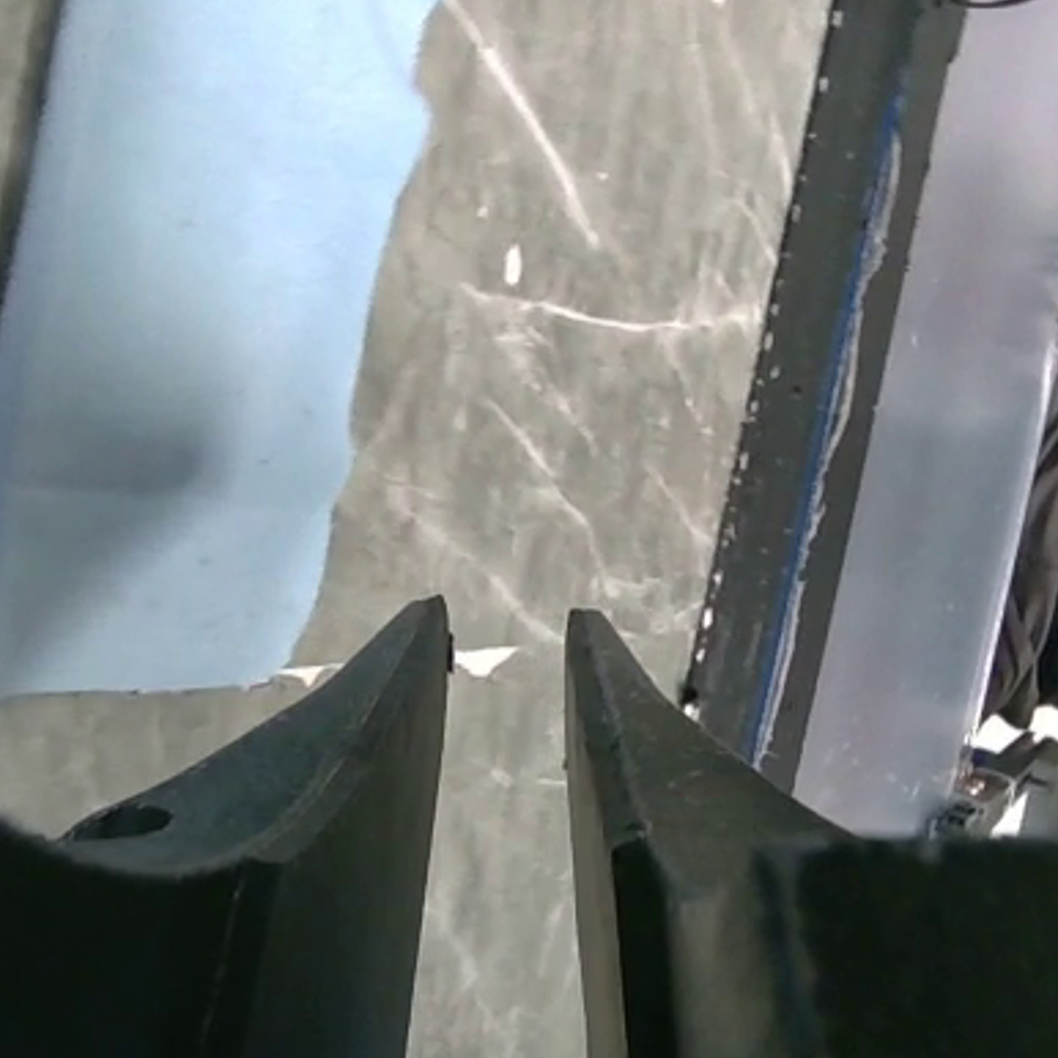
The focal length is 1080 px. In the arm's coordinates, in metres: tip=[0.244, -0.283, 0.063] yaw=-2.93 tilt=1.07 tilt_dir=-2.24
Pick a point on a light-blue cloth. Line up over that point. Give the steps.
Light-blue cloth: pixel (234, 113)
Spot straight below the gripper: (252, 547)
Offset right in the picture ≈ 0.001 m
Offset up in the picture ≈ 0.069 m
Picture right, in the arm's axes = (cos(yaw), sin(yaw)) = (cos(-2.93), sin(-2.93)) = (-0.978, -0.210)
Picture up, in the arm's axes = (-sin(yaw), cos(yaw)) = (0.210, -0.978)
Move = offset right · picture right + offset up · picture up = 0.001 · (-0.978, -0.210) + 0.069 · (0.210, -0.978) = (0.014, -0.068) m
Target = tip + move = (0.244, -0.283) + (0.014, -0.068) = (0.258, -0.351) m
Distance to move = √(0.014² + (-0.068)²) = 0.069 m
Lined up before moving (within 0.02 m)? 0.069 ≥ 0.02, so no
